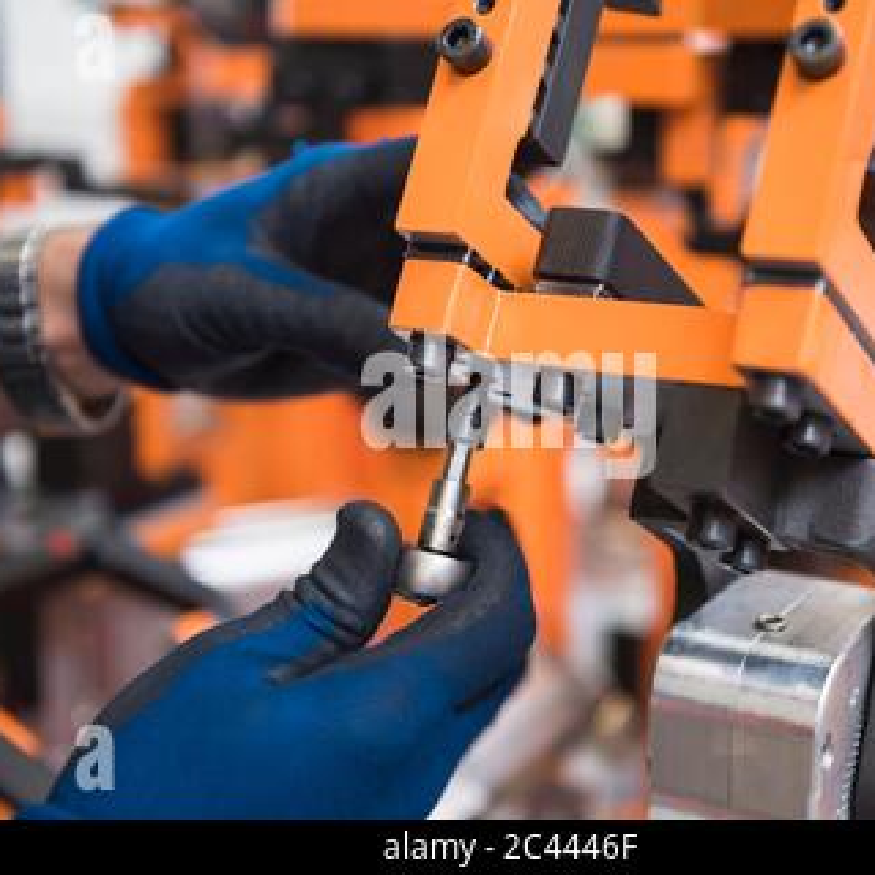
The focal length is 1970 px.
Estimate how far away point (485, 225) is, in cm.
59.9
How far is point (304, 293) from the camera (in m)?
0.801
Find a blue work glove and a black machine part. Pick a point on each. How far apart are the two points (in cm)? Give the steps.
Blue work glove: at (321, 695), depth ≈ 59.8 cm
Black machine part: at (810, 523), depth ≈ 58.1 cm
Offset across the image ≈ 15.6 cm
Depth offset = 59.8 - 58.1 = 1.7 cm
Total distance = sqrt(offset across the image^2 + depth offset^2) = sqrt(15.6^2 + 1.7^2) = 15.7 cm
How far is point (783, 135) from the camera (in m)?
0.550
